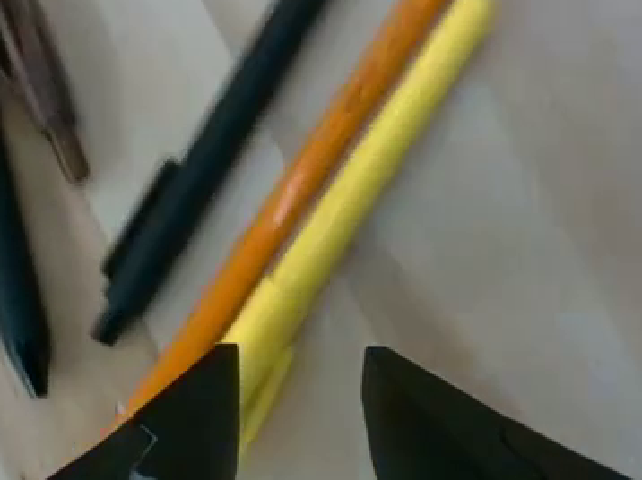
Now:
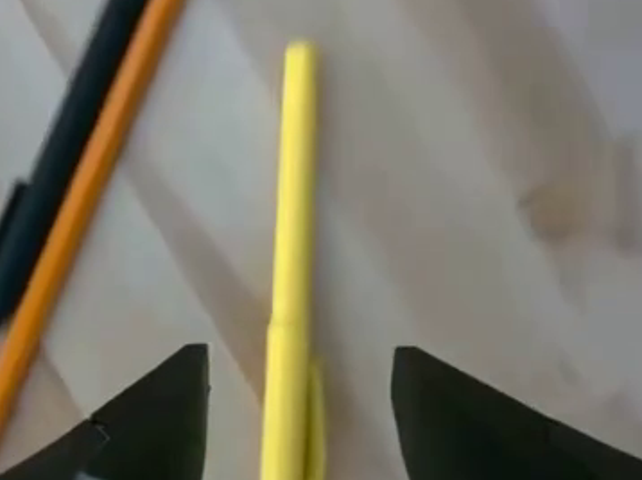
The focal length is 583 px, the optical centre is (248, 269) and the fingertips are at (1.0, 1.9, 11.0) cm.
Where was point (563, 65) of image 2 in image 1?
out of view
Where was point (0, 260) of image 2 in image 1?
[136, 250]
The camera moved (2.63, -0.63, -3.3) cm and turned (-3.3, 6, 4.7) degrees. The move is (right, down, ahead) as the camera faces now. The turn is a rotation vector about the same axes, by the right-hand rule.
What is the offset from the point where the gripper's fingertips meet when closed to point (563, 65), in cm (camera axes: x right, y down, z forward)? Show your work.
In image 1: out of view, so can't triangulate
Depth ≈ 16.2 cm
Right of the camera ≈ 8.9 cm
Down from the camera ≈ -5.8 cm
Offset = (right, down, depth) - fingertips = (8.9, -5.8, 16.2) - (1.0, 1.9, 11.0) = (7.9, -7.7, 5.2) cm
If I closed now, would that point be between the fingertips? no
